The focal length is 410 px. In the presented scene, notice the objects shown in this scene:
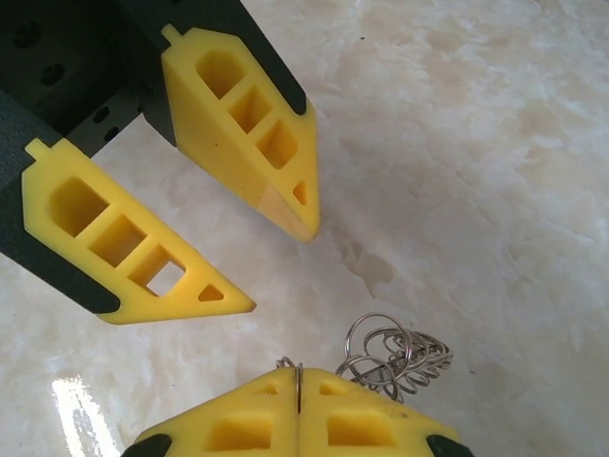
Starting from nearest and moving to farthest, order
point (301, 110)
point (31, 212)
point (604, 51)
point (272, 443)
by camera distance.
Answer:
point (272, 443) → point (31, 212) → point (301, 110) → point (604, 51)

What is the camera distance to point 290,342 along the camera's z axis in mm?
269

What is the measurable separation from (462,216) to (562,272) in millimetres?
80

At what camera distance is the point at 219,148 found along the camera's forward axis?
11.6 centimetres

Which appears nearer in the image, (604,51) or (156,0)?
(156,0)

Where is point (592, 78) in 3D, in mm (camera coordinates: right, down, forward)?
(281, -146, 399)

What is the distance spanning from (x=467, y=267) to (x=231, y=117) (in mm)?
244

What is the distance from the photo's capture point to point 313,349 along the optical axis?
0.267 metres

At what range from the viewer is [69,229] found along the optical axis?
0.091 metres

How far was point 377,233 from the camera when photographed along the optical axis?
12.27 inches

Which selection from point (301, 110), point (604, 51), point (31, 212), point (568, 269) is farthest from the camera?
point (604, 51)

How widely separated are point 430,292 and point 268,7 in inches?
14.43

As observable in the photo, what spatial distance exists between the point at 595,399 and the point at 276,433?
0.272m

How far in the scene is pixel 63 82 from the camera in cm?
10.7

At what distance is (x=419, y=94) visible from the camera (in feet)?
1.274

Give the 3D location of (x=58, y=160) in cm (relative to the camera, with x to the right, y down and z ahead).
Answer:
(-5.2, -1.5, 8.5)

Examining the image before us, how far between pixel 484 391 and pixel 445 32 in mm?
363

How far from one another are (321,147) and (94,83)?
251 millimetres

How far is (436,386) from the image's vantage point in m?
0.255

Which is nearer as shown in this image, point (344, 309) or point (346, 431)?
point (346, 431)

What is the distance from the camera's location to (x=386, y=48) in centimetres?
42.4

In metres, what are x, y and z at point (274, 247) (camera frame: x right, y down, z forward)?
(-0.022, 0.014, 0.306)
